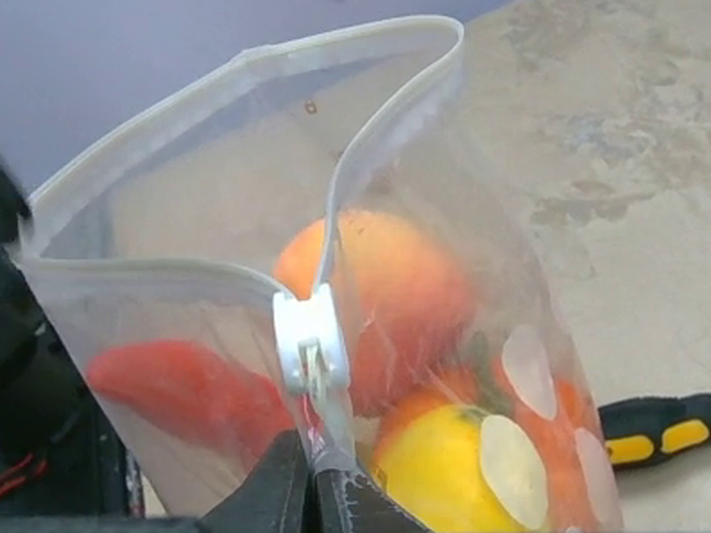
(1) From where this photo was taken, how far away is the point at (310, 431)?
A: 18.2 cm
B: 12.2 cm
Solution: B
(2) How far apart are the point at (625, 358) and the point at (310, 431) in real space, point to point?
A: 32.8 cm
B: 66.9 cm
C: 22.9 cm
D: 46.8 cm
Solution: A
(3) Work out how far the point at (624, 303) is from the camera's viewpoint.
A: 90.5 cm
B: 43.9 cm
C: 186.4 cm
Solution: B
(4) Is the gap between the camera and the point at (321, 458) smaller than 5 cm?
A: No
B: Yes
Solution: A
(5) Is the point at (625, 358) in front of the point at (330, 29), as seen from the camera?
A: No
B: Yes
Solution: B
(6) What's the z-distance of the point at (545, 265) from the camera?
A: 10.3 cm
B: 22.2 cm
C: 47.7 cm
D: 4.8 cm
Solution: C
